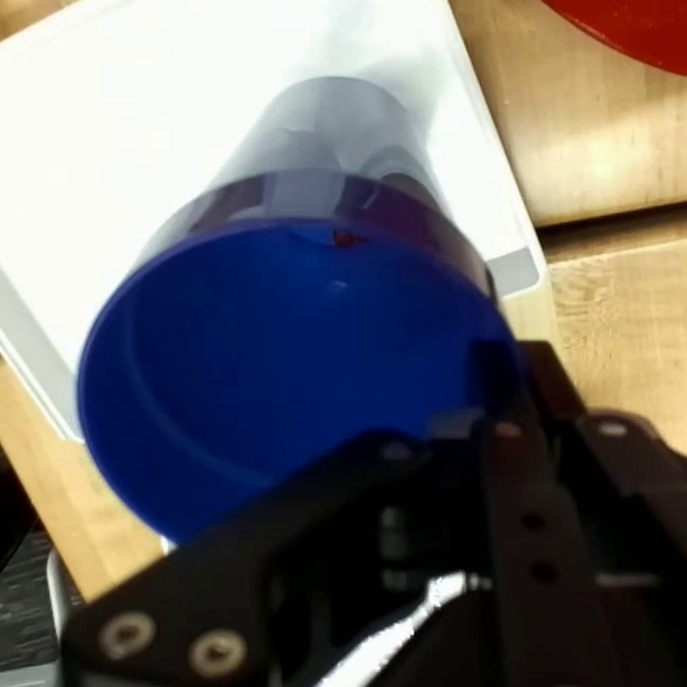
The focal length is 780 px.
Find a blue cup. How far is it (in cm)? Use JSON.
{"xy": [301, 322], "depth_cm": 23.1}
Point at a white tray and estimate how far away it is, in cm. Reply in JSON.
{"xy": [36, 144], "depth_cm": 32.3}
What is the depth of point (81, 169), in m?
0.327
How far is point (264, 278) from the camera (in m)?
0.233
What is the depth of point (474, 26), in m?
0.294
